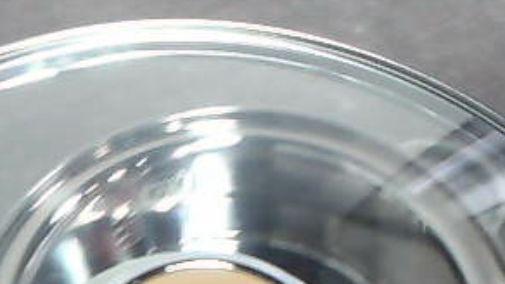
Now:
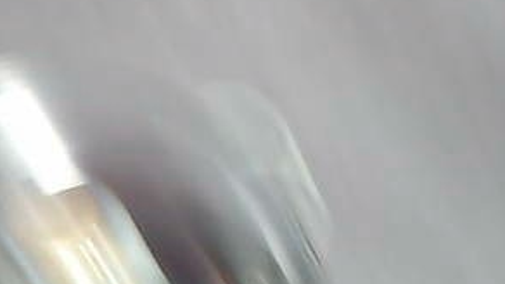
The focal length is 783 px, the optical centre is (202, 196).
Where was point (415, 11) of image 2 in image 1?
out of view
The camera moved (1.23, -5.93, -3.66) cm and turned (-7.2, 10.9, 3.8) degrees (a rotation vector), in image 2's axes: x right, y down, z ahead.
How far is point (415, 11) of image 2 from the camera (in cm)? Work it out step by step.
Same point in image 1: out of view, so can't triangulate
Depth ≈ 71.7 cm
